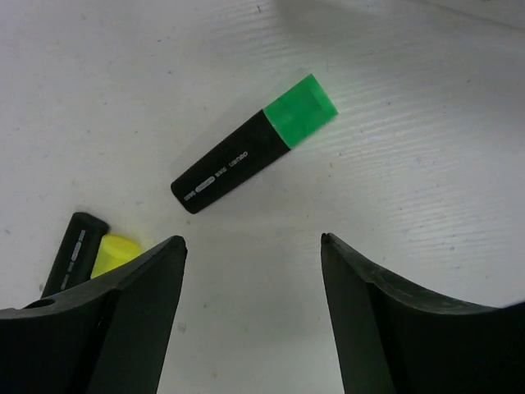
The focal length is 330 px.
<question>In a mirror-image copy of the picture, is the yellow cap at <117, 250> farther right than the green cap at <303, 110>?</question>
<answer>Yes</answer>
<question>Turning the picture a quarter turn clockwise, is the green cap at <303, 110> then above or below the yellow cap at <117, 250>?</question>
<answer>Below</answer>
